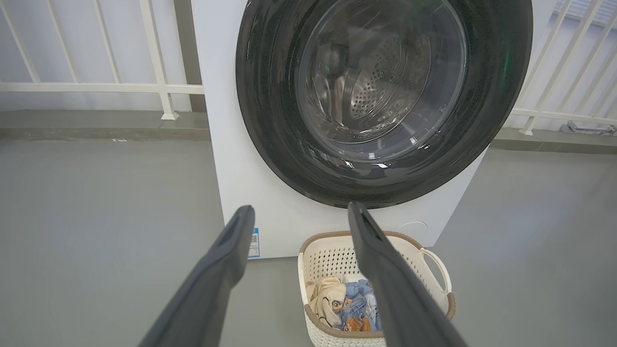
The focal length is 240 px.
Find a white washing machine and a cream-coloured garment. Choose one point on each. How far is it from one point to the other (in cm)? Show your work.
White washing machine: at (363, 88), depth ≈ 44.8 cm
Cream-coloured garment: at (326, 289), depth ≈ 48.6 cm
Offset in the image plane ≈ 40.3 cm
Depth offset = 48.6 − 44.8 = 3.8 cm
Distance = √(offset in the image plane² + depth offset²) = √(40.3² + 3.8²) = 40.5 cm
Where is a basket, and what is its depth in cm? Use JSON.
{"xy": [326, 258], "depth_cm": 56.0}
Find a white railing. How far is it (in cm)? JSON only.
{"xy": [161, 87], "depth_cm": 107.9}
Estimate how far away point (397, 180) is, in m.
0.473
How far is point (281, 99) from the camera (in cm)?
39.0
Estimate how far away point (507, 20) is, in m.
0.341
